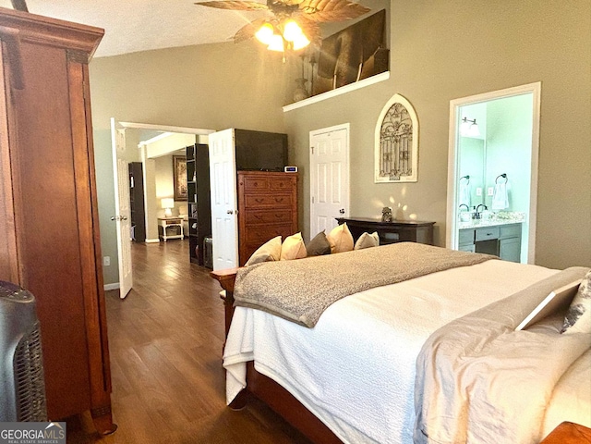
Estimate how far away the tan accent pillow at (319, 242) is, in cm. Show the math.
Opposite edges: (319, 232), (319, 255)
Actual size: about 16.6 cm
Size in the image = 255 - 232 = 23 px
Focal length: about 360 px
Depth = focal length * actual size / size in the image = 360 * 16.6 / 23 = 259.8 cm
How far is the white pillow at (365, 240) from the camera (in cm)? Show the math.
Opposite edges: (354, 245), (379, 241)
Actual size: about 20.2 cm
Size in the image = sqrt((379 - 354)^2 + (245 - 241)^2) = 25 px
Depth = focal length * actual size / size in the image = 360 * 20.2 / 25 = 290.9 cm
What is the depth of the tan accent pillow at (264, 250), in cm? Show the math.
Opposite edges: (244, 266), (281, 236)
Actual size: about 29.2 cm
Size in the image = sqrt((281 - 244)^2 + (266 - 236)^2) = 48 px
Depth = focal length * actual size / size in the image = 360 * 29.2 / 48 = 219.0 cm
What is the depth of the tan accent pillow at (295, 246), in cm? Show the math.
Opposite edges: (296, 233), (295, 259)
Actual size: about 16.8 cm
Size in the image = sqrt((296 - 295)^2 + (259 - 233)^2) = 26 px
Depth = focal length * actual size / size in the image = 360 * 16.8 / 26 = 232.6 cm
